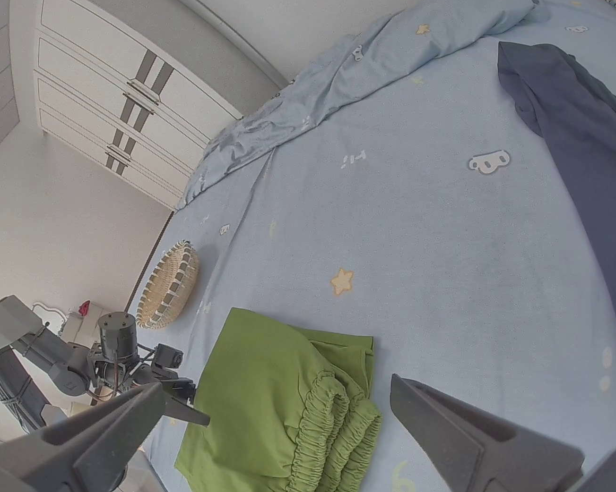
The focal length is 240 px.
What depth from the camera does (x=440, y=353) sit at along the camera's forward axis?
20.0cm

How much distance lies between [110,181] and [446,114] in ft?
10.875

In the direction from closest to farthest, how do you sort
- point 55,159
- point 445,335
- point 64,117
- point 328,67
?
1. point 445,335
2. point 328,67
3. point 64,117
4. point 55,159

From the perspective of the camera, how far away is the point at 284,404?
0.732 ft

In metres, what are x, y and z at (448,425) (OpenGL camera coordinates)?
(0.040, -0.047, -0.053)

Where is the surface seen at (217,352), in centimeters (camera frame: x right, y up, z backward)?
(-13.2, -16.0, -32.9)

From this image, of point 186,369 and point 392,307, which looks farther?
point 186,369

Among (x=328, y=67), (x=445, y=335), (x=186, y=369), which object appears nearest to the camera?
(x=445, y=335)

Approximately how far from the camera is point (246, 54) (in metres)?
1.361

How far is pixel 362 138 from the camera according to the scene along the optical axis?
0.458m

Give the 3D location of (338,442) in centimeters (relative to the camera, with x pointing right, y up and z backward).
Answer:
(3.3, -17.1, -17.8)

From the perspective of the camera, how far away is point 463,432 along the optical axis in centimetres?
4.8

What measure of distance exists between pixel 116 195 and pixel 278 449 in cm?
328.9

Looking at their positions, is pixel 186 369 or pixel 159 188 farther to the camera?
pixel 159 188

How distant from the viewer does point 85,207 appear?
217.4 cm

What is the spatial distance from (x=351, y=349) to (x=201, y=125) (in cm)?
158.2

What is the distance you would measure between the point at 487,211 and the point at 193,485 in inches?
19.16

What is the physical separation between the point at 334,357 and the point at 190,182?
126.2cm

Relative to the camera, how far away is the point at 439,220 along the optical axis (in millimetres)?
271

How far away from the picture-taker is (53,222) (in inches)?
75.86

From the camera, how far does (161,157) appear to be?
5.484 feet

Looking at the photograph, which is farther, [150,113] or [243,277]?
[150,113]

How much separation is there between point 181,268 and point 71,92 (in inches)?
74.86
